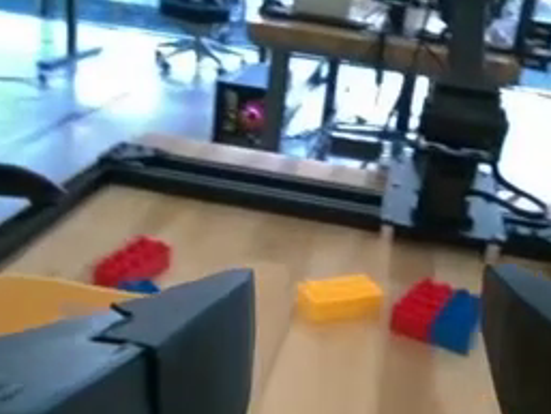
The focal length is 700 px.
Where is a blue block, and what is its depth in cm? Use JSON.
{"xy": [457, 320], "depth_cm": 53.3}
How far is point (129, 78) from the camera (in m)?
4.249
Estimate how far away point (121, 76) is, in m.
4.282
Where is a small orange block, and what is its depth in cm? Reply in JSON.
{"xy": [337, 299], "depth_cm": 54.5}
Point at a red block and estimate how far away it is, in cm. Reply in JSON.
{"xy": [138, 262], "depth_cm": 56.1}
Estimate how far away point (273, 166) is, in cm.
83.7
